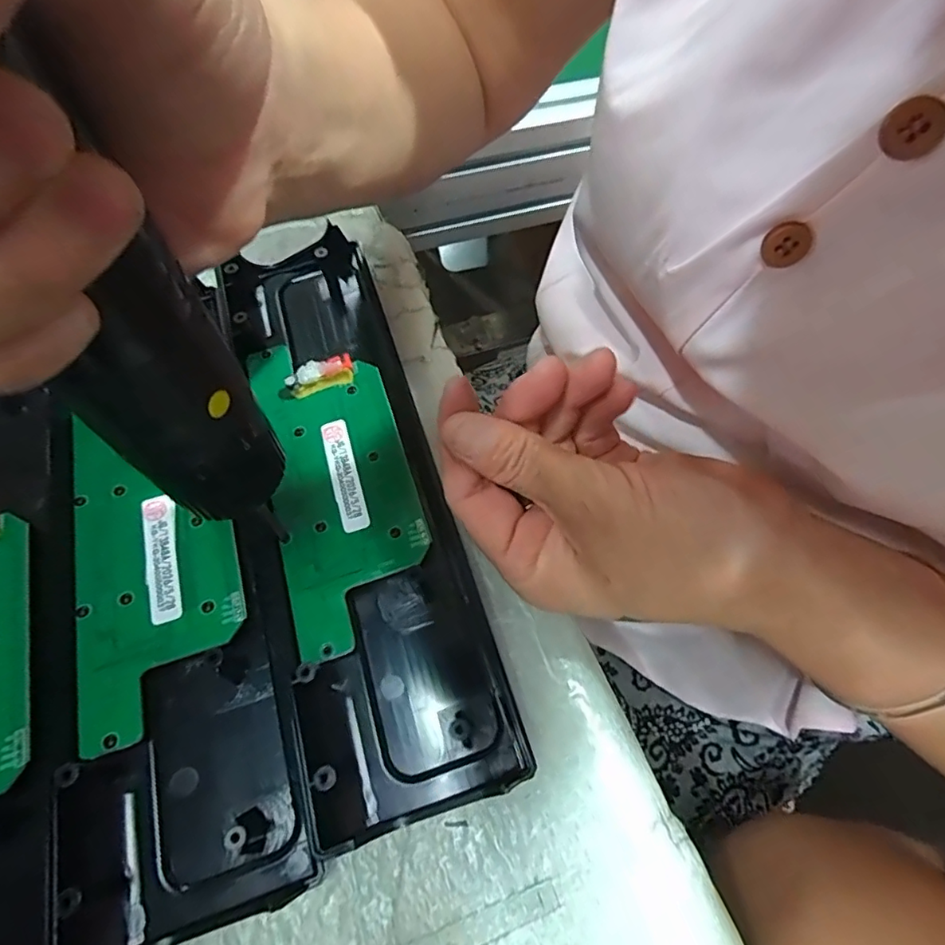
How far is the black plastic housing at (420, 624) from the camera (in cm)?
21.3
